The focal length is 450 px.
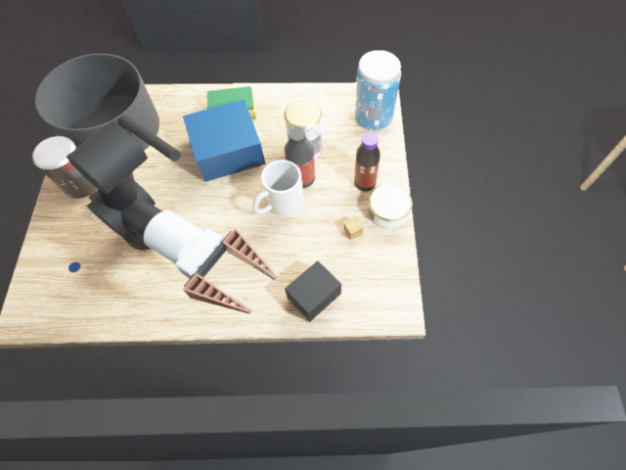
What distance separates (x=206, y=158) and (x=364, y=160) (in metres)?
0.303

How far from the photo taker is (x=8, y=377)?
1610 millimetres

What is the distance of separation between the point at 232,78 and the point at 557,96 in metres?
1.557

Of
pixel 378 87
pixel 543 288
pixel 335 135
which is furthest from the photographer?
pixel 543 288

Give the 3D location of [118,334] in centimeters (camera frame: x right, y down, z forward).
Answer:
(-33.6, 17.3, 80.8)

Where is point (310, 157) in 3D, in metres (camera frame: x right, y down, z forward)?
(-0.003, -0.146, 0.849)

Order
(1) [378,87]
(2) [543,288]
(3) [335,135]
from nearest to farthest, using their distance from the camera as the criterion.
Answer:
(1) [378,87], (3) [335,135], (2) [543,288]

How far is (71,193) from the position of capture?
915mm

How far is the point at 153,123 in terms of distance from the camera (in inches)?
38.55

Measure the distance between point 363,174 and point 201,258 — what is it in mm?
389

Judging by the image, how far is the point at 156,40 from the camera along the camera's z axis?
2.232m

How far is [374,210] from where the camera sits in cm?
85.8

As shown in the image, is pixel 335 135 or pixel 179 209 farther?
pixel 335 135

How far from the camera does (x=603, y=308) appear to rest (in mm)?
1612

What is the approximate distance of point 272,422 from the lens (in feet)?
0.874

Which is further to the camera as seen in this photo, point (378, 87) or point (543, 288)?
point (543, 288)

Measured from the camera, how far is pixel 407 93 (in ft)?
6.953

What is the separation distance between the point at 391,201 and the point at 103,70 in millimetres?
676

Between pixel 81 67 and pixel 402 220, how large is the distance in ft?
2.419

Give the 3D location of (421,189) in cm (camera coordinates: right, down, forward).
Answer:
(45.8, -19.3, 187.8)

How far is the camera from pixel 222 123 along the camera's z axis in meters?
0.919

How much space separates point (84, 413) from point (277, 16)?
2.462 meters
